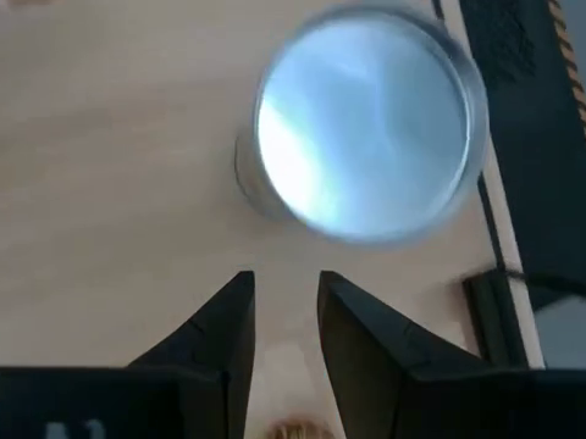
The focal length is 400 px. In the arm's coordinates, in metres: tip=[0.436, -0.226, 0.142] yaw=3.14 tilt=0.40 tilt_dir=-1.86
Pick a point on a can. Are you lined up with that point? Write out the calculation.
Can: at (360, 148)
Where the gripper would land: (248, 260)
Offset right in the picture ≈ 0.025 m
Offset up in the picture ≈ 0.042 m
Picture right, in the arm's axes = (cos(yaw), sin(yaw)) = (cos(3.14), sin(3.14)) = (-1.000, 0.002)
Picture up, in the arm's axes = (-sin(yaw), cos(yaw)) = (-0.002, -1.000)
Move = offset right × picture right + offset up × picture up = 0.025 × (-1.000, 0.002) + 0.042 × (-0.002, -1.000) = (-0.025, -0.042) m
Goal = tip + move = (0.436, -0.226) + (-0.025, -0.042) = (0.411, -0.268) m
Distance to move = √((-0.025)² + (-0.042)²) = 0.049 m
Lined up (within 0.02 m)? 0.049 ≥ 0.02, so no
